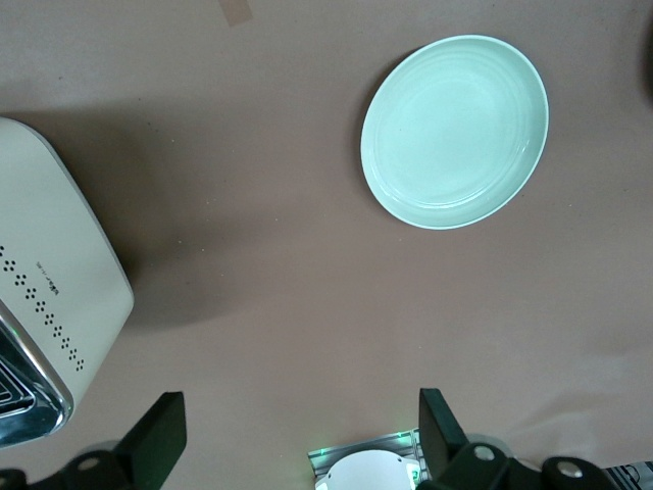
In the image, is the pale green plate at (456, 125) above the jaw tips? yes
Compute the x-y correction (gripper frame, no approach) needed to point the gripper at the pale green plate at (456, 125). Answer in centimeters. 14 cm right, 17 cm up
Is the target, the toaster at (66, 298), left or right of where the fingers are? left
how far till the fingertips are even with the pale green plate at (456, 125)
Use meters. approx. 0.27 m
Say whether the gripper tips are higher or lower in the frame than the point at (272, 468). higher
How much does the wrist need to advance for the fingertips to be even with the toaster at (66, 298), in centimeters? approx. 18 cm
